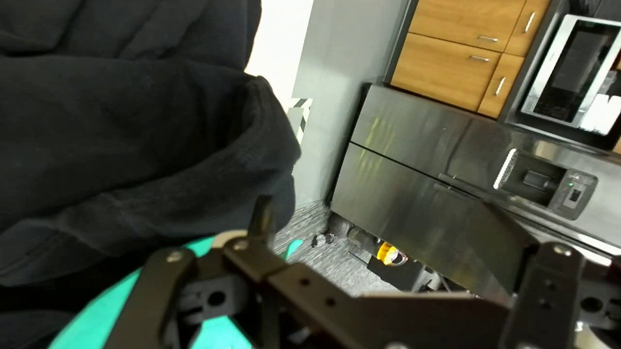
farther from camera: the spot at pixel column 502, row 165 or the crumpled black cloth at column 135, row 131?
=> The spot at pixel column 502, row 165
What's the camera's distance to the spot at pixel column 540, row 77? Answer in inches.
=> Approximately 64.4 inches
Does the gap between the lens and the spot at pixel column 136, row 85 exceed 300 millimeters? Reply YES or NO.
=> NO
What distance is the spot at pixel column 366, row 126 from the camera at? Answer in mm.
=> Approximately 1916 millimeters
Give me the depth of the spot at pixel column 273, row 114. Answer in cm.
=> Approximately 20.0 centimeters
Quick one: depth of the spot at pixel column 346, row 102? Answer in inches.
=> Approximately 72.8 inches
